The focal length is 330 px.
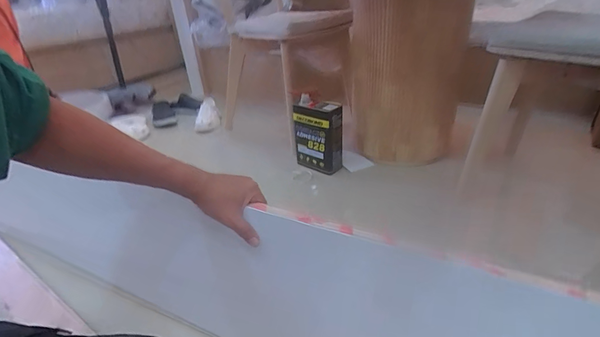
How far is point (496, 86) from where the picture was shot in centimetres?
88.8

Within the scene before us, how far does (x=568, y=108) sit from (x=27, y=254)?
6.572 feet

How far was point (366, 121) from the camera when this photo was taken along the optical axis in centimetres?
119.3

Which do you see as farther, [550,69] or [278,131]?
[278,131]

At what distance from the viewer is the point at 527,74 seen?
79.9cm

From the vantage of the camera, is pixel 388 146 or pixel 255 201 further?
pixel 388 146

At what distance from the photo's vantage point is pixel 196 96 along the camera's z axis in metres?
2.036

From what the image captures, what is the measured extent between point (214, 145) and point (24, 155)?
1.293 meters

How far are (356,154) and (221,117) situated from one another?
73.8 cm

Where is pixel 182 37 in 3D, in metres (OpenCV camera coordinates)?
(-0.667, -0.744, 1.880)

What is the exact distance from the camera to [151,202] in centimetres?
68.9

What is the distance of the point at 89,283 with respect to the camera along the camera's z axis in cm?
83.9

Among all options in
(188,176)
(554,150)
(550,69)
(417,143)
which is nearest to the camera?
(188,176)

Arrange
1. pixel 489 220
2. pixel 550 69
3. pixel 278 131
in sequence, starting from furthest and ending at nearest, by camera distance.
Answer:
pixel 278 131 > pixel 489 220 > pixel 550 69

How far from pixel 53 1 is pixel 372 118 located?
2.332 metres

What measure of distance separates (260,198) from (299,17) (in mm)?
1112

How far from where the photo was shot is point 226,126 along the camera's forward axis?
5.227ft

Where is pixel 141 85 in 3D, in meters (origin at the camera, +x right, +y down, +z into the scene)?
(-1.027, -0.541, 2.159)

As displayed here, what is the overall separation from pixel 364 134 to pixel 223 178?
82.9cm

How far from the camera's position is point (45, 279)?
82.5 cm

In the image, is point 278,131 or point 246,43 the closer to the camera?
point 246,43

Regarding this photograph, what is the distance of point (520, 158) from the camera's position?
1.389 m

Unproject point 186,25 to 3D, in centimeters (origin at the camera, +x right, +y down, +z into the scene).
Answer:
(-60.5, -75.9, 176.6)
